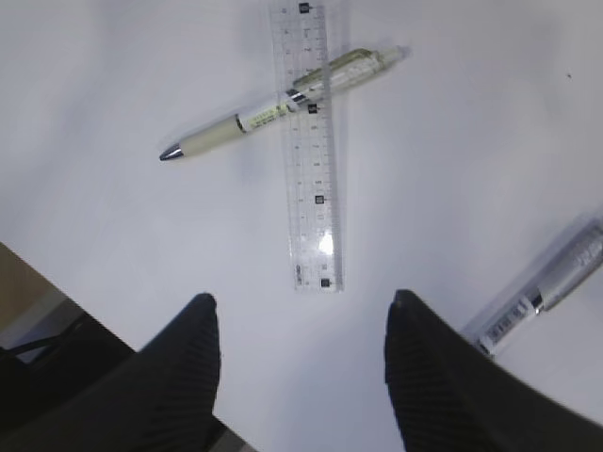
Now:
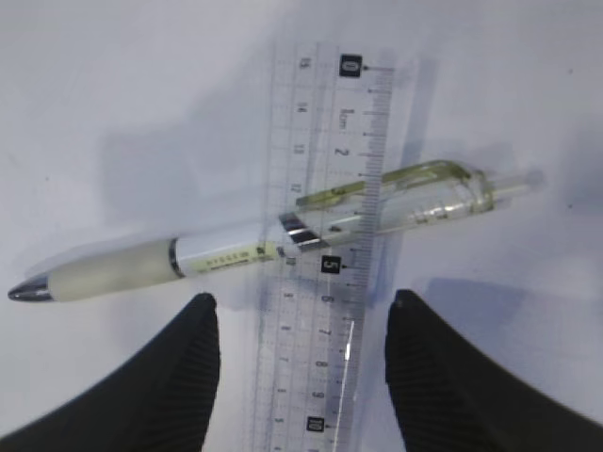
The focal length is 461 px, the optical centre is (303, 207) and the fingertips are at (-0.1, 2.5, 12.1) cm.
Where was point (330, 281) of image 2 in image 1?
[314, 118]
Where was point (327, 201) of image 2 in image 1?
[306, 78]
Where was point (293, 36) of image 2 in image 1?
out of view
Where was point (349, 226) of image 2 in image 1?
[318, 88]
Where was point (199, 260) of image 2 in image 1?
[251, 118]
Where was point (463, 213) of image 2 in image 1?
[371, 73]
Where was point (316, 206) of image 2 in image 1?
[301, 83]
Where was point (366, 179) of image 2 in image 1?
[321, 62]
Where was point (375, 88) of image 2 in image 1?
[317, 16]
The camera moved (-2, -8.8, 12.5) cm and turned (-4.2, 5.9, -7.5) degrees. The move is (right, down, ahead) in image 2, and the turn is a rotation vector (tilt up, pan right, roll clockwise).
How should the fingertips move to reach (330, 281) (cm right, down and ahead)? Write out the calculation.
Same point in image 1: (314, 118)
Lens distortion: small
With the camera's turn undone = (314, 118) rotated by (4.2, -5.9, 7.5) degrees = (280, 81)
Shift in y = 81 - 281 = -200 px
Pixels from centre = 81 - 207 = -126 px
Depth = (focal length * move down - pixels from centre * move ahead) / shift = (461 * (-8.8) - (-126) * 12.5) / (-200) = (-4056.8 - (-1575)) / (-200) = -2481.8 / (-200) = 12.4 cm
Right of the camera = (x - centre x) * depth / focal length = (330 - 303) * 12.4 / 461 = 0.7 cm
Down from the camera = (y - centre y) * depth / focal length = (281 - 207) * 12.4 / 461 = 2.0 cm
Offset = (right, down, depth) - fingertips = (0.7, 2.0, 12.4) - (-0.1, 2.5, 12.1) = (0.8, -0.5, 0.3) cm
Is that point where the fingertips would close? yes
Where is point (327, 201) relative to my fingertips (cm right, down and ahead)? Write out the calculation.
Same point in image 1: (306, 78)
Lens distortion: small
With the camera's turn undone = (306, 78) rotated by (4.2, -5.9, 7.5) degrees = (278, 39)
Shift in y = 39 - 201 = -162 px
Pixels from centre = 39 - 207 = -168 px
Depth = (focal length * move down - pixels from centre * move ahead) / shift = (461 * (-8.8) - (-168) * 12.5) / (-162) = (-4056.8 - (-2100)) / (-162) = -1956.8 / (-162) = 12.1 cm
Right of the camera = (x - centre x) * depth / focal length = (327 - 303) * 12.1 / 461 = 0.6 cm
Down from the camera = (y - centre y) * depth / focal length = (201 - 207) * 12.1 / 461 = -0.2 cm
Offset = (right, down, depth) - fingertips = (0.6, -0.2, 12.1) - (-0.1, 2.5, 12.1) = (0.7, -2.7, 0.0) cm
Is that point where the fingertips would close? no
